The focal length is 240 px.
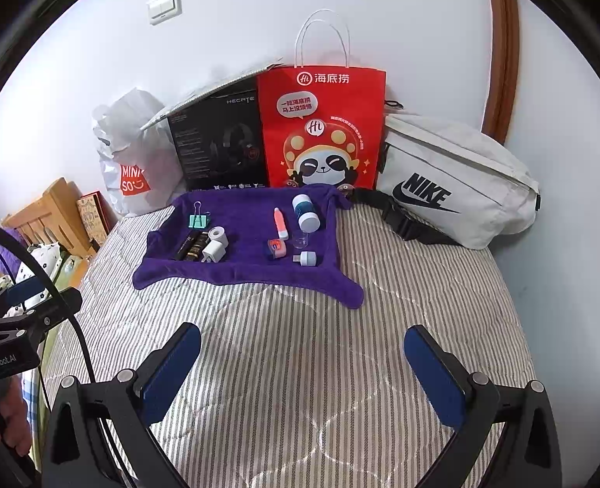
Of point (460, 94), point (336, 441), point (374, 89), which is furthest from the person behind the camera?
point (460, 94)

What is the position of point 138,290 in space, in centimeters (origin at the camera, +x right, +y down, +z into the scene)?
(-29.7, 8.1, 35.9)

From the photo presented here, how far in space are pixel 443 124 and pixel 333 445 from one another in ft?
1.679

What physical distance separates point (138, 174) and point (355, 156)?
0.461 meters

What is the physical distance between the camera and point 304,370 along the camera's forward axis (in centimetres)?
26.1

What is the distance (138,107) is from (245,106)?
295 millimetres

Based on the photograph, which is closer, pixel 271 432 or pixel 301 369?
pixel 271 432

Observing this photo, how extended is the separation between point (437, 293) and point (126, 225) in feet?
2.310

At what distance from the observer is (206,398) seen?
0.234m

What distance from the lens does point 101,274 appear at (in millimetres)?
392

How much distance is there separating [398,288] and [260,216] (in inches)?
11.36

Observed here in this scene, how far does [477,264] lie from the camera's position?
35.5 cm

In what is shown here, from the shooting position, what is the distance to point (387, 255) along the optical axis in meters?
0.386

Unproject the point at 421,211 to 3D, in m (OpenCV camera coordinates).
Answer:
(0.234, -0.065, 0.417)

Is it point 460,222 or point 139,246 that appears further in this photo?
point 139,246

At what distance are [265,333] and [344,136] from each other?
367 mm

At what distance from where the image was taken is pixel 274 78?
34.7 centimetres

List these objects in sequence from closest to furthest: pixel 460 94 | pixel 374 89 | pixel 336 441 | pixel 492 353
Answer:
pixel 336 441 → pixel 492 353 → pixel 374 89 → pixel 460 94

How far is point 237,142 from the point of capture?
0.455 metres

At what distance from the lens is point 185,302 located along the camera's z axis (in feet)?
1.114

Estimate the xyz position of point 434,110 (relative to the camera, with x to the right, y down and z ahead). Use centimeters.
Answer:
(32.1, -32.7, 44.5)

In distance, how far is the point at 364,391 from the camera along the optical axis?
235 mm
